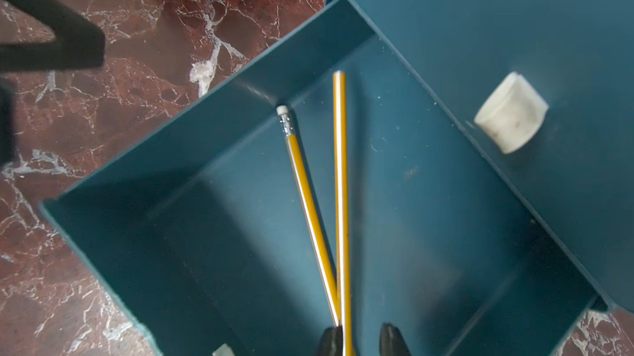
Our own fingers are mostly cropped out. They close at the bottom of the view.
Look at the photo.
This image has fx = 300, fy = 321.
Q1. Would lining up on the drawer near [184, 224] mean heading right? (Y/N)
A1. N

Q2. Would the hand remain short of the drawer near [184, 224] following a 100 millimeters forward move along its axis? (Y/N)
A2. N

